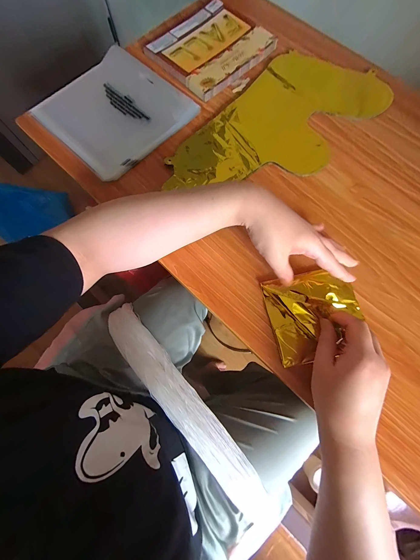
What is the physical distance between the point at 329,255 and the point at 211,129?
0.279 meters

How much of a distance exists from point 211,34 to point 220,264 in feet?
1.467

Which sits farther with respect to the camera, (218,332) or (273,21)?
(218,332)

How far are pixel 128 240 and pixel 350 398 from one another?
29.5 centimetres

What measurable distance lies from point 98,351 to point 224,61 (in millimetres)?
589

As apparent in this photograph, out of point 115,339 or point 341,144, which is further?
point 115,339

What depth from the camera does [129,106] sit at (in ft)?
1.249

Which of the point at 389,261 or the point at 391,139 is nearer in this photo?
the point at 389,261

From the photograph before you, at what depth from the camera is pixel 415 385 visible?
0.286 meters

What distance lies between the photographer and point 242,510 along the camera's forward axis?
39.4 centimetres

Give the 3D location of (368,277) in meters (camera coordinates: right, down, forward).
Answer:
(0.225, -0.004, 0.321)

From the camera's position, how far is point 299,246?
0.255m

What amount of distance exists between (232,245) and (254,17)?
549 mm

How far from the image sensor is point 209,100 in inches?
15.62

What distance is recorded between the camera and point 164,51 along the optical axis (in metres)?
0.414

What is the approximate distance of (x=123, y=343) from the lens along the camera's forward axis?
443 millimetres

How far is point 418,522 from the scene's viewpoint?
69.2 cm

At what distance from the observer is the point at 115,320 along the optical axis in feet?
1.572

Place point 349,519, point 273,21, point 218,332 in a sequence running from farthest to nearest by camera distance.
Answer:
point 218,332
point 273,21
point 349,519

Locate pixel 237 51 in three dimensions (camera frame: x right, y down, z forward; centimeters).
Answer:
(5.0, -41.9, 41.5)

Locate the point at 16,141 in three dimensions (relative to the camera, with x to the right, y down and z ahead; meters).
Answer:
(-0.948, -0.678, 1.110)

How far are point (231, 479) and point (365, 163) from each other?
58.3 centimetres

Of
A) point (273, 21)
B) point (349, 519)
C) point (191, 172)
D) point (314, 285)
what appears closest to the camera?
point (349, 519)
